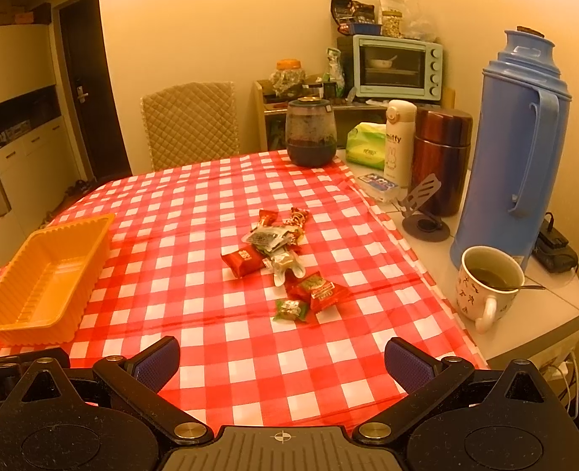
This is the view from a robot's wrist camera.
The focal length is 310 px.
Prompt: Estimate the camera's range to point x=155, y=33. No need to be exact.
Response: ~49 in

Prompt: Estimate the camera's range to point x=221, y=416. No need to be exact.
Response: ~10 in

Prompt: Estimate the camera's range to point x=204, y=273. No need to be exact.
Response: ~18 in

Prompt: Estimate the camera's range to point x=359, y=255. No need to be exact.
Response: ~18 in

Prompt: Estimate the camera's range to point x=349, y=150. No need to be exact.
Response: ~31 in

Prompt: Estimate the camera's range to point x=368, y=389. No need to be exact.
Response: ~11 in

